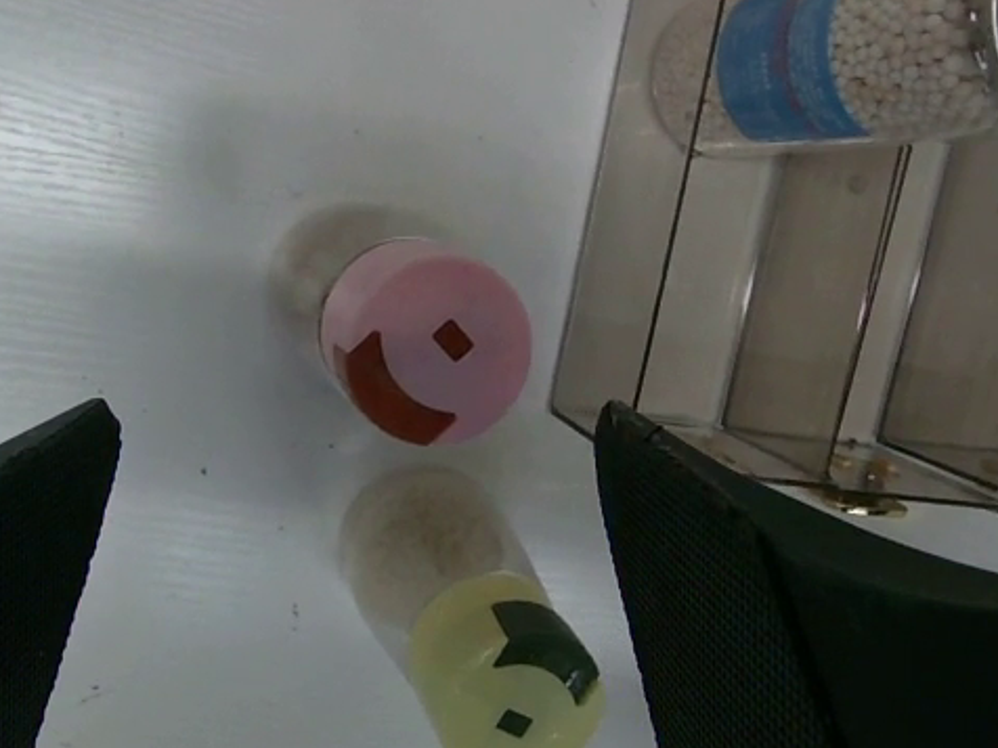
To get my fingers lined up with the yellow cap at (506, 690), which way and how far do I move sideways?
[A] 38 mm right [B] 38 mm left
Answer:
[A]
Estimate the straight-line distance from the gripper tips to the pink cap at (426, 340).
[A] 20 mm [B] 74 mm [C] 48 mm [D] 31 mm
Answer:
[C]
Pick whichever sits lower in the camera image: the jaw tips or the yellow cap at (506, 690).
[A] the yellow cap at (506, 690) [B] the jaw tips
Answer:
[A]
